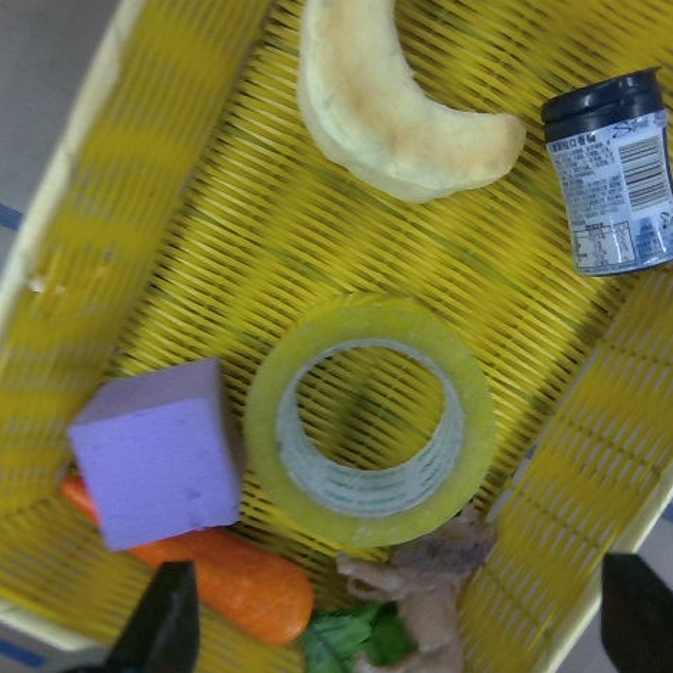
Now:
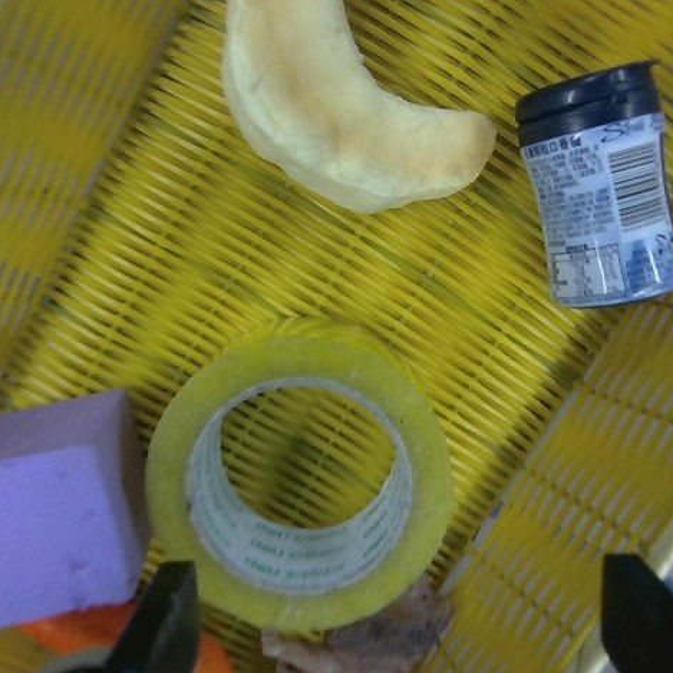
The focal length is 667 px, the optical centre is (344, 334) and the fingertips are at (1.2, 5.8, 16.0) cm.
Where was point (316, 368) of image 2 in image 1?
[381, 330]
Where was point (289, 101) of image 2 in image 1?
[355, 114]
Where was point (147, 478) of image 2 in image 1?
[244, 425]
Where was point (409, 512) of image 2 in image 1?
[460, 446]
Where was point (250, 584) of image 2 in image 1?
[330, 509]
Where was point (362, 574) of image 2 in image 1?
[421, 499]
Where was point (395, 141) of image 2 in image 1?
[441, 142]
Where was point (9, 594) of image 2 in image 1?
[140, 519]
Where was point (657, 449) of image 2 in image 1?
[668, 392]
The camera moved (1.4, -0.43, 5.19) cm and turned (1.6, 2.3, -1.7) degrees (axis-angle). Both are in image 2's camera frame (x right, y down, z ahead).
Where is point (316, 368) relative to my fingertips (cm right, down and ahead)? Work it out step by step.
Match in image 1: (381, 330)
Lens distortion: small
Without the rotation = (381, 330) rotated by (-1.6, -2.3, 1.7) degrees = (354, 349)
Disparity in x = 354 - 316 = 38 px
Pixels from centre = 354 - 344 = 10 px
Depth = (focal length · move right - pixels from centre · move ahead) / disparity = (667 · 1.4 - 10 · 5.19) / 38 = (933.8 - 51.9) / 38 = 881.9 / 38 = 23.2 cm
Right of the camera = (x - centre x) · depth / focal length = (316 - 344) · 23.2 / 667 = -1.0 cm
Down from the camera = (y - centre y) · depth / focal length = (368 - 334) · 23.2 / 667 = 1.2 cm
From the fingertips = (right, down, depth) - fingertips = (-1.0, 1.2, 23.2) - (1.2, 5.8, 16.0) = (-2.2, -4.6, 7.2) cm
Between the fingers? no
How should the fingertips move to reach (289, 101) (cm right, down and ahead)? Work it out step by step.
Match in image 1: (355, 114)
Lens distortion: small
Without the rotation = (355, 114) rotated by (-1.6, -2.3, 1.7) degrees = (334, 135)
Disparity in x = 334 - 289 = 45 px
Pixels from centre = 334 - 344 = -10 px
Depth = (focal length · move right - pixels from centre · move ahead) / disparity = (667 · 1.4 - (-10) · 5.19) / 45 = (933.8 - (-51.9)) / 45 = 985.7 / 45 = 21.9 cm
Right of the camera = (x - centre x) · depth / focal length = (289 - 344) · 21.9 / 667 = -1.8 cm
Down from the camera = (y - centre y) · depth / focal length = (101 - 334) · 21.9 / 667 = -7.7 cm
From the fingertips = (right, down, depth) - fingertips = (-1.8, -7.7, 21.9) - (1.2, 5.8, 16.0) = (-3.0, -13.5, 5.9) cm
Between the fingers? no
